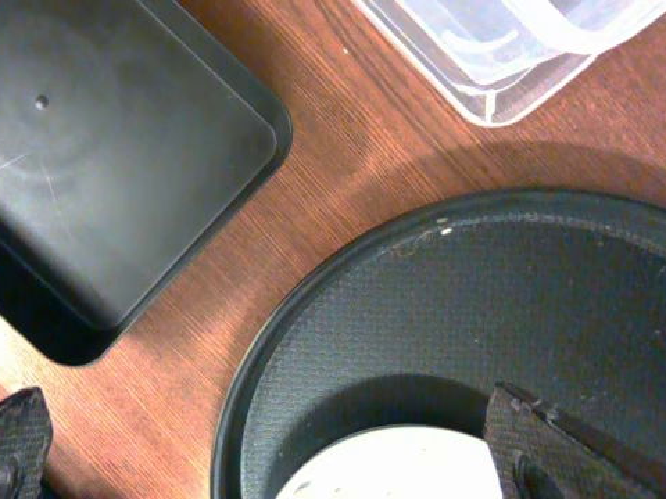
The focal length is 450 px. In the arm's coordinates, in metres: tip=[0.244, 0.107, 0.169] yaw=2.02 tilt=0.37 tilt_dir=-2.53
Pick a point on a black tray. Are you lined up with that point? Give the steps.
Black tray: pixel (96, 132)
Spot straight below the gripper: (290, 280)
Error right in the image ≈ -0.117 m
Error up in the image ≈ 0.089 m
Image right, in the arm's axes = (cos(yaw), sin(yaw)) = (cos(2.02), sin(2.02)) = (-0.434, 0.901)
Image up, in the arm's axes = (-sin(yaw), cos(yaw)) = (-0.901, -0.434)
Move = error right × image right + error up × image up = -0.117 × (-0.434, 0.901) + 0.089 × (-0.901, -0.434) = (-0.029, -0.144) m
Target = tip + move = (0.244, 0.107) + (-0.029, -0.144) = (0.215, -0.037) m
Length of the move = √((-0.029)² + (-0.144)²) = 0.147 m
Lined up (within 0.02 m)? 0.147 ≥ 0.02, so no
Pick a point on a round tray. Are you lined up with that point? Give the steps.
Round tray: pixel (530, 289)
Spot straight below the gripper: (290, 280)
Error right in the image ≈ 0.142 m
Error up in the image ≈ -0.002 m
Image right, in the arm's axes = (cos(yaw), sin(yaw)) = (cos(2.02), sin(2.02)) = (-0.434, 0.901)
Image up, in the arm's axes = (-sin(yaw), cos(yaw)) = (-0.901, -0.434)
Move = error right × image right + error up × image up = 0.142 × (-0.434, 0.901) + (-0.002) × (-0.901, -0.434) = (-0.060, 0.129) m
Target = tip + move = (0.244, 0.107) + (-0.060, 0.129) = (0.184, 0.236) m
Length of the move = √((-0.060)² + 0.129²) = 0.142 m
Lined up (within 0.02 m)? 0.142 ≥ 0.02, so no
